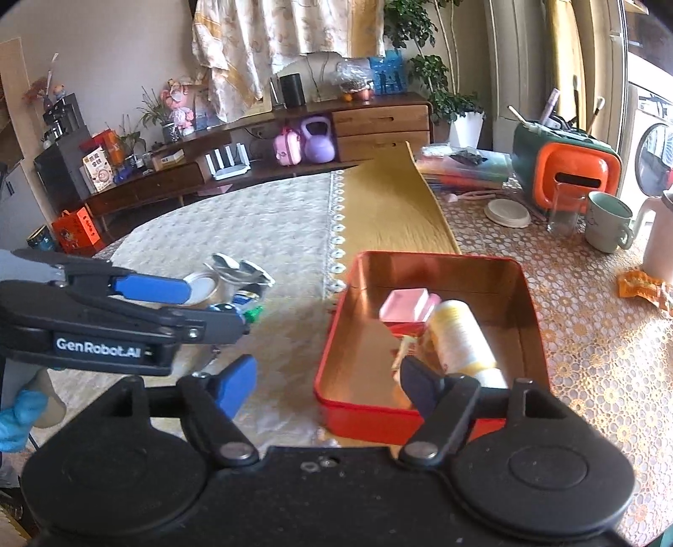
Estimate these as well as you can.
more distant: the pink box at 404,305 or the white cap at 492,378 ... the pink box
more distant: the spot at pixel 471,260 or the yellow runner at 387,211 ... the yellow runner at 387,211
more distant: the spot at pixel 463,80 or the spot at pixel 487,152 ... the spot at pixel 463,80
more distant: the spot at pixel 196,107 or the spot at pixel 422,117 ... the spot at pixel 196,107
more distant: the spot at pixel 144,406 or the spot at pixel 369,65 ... the spot at pixel 369,65
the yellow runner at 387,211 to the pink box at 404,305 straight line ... 10.0 inches
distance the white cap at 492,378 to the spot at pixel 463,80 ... 70.7 inches
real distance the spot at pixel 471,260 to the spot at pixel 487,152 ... 14.7 inches
